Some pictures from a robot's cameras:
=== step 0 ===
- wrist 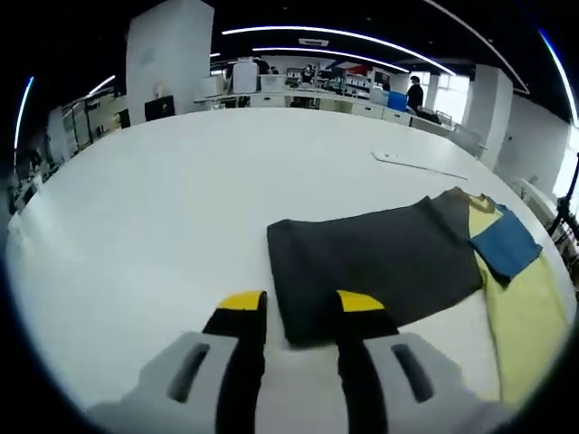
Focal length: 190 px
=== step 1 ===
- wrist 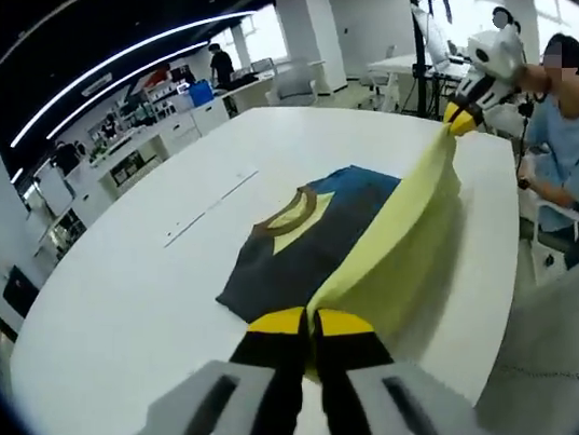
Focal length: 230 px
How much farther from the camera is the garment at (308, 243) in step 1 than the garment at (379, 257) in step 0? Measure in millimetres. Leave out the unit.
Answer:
182
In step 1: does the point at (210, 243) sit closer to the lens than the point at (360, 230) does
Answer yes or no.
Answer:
No
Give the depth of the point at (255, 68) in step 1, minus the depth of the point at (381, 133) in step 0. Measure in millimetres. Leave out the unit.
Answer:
3398
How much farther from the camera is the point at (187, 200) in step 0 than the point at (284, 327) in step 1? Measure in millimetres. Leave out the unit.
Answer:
111
